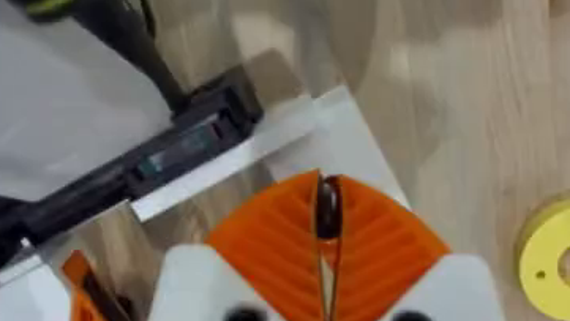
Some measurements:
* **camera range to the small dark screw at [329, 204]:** 15.6 cm
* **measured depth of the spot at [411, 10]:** 36.5 cm
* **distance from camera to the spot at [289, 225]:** 14.6 cm
